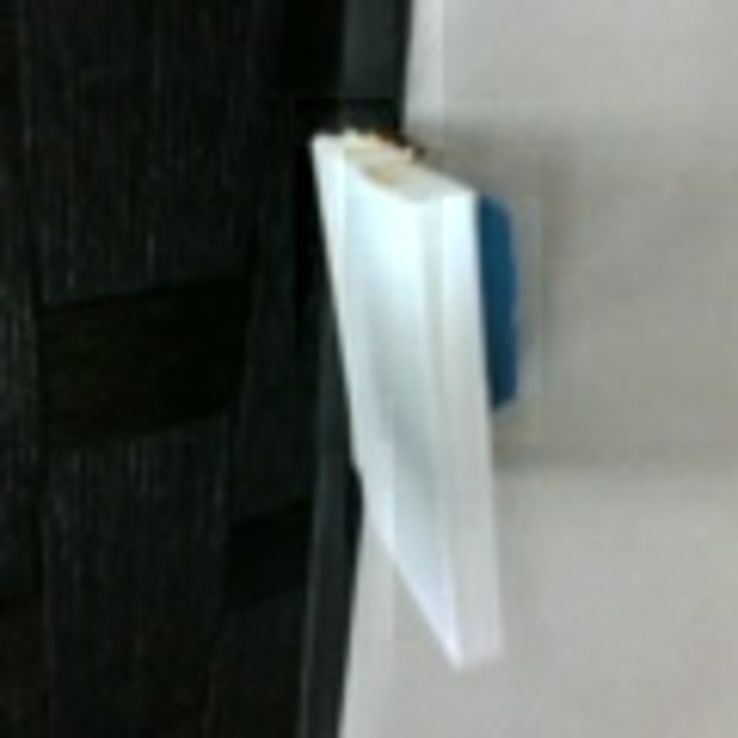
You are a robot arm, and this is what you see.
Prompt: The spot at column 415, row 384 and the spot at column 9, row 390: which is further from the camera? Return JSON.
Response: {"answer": "spot at column 9, row 390"}

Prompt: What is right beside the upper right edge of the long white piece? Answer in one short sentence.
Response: A blue object is right beside it, partly hidden behind the white piece.

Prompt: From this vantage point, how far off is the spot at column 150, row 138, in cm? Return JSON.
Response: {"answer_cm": 13.5}

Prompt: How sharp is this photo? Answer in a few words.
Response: Blurry and low in detail.

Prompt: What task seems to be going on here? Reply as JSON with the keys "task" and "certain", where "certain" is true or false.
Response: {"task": "unclear, possibly handling or approaching a long white piece", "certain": false}

